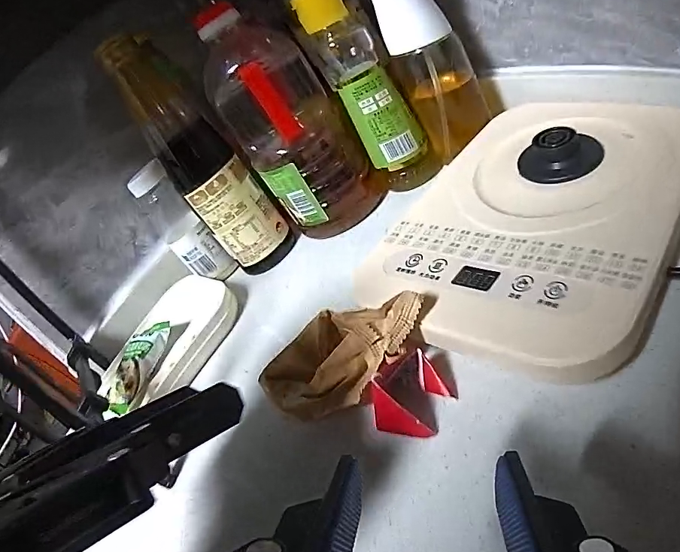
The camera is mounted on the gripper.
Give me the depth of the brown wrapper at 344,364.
23.3 centimeters.
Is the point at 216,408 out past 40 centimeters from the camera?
No.
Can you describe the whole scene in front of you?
A pale counter holds a row of bottles with dark, reddish and amber liquids along the back, next to a cream-coloured electric cooktop. In the middle lie a crumpled brown wrapper and a folded red piece, and a white tray with a green packet sits at the left. Black gripper parts show along the bottom and lower left.
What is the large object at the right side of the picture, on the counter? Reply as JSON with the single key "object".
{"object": "electric cooktop"}
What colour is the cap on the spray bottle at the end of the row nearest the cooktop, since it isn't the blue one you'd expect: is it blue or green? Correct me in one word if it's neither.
White
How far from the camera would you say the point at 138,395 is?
35.0 centimeters.
